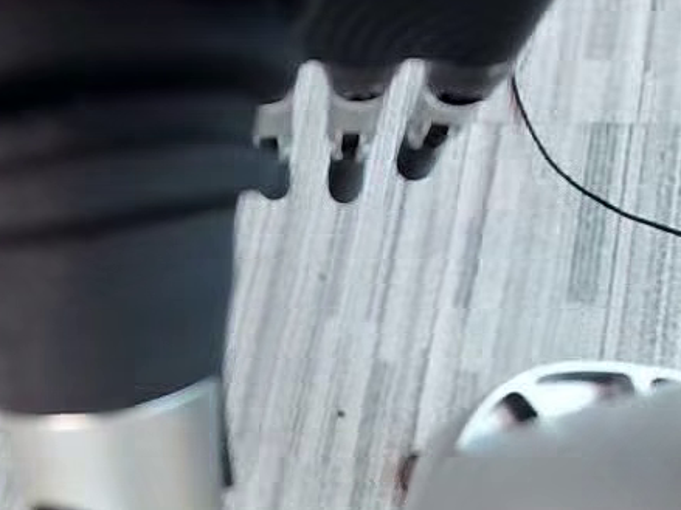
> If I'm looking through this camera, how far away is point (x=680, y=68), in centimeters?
62.7
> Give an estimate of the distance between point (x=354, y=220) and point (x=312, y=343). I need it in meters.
0.180
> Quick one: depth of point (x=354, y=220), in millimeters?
659
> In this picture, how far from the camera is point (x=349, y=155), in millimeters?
182
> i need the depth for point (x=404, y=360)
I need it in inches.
22.6
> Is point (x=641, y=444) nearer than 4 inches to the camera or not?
nope
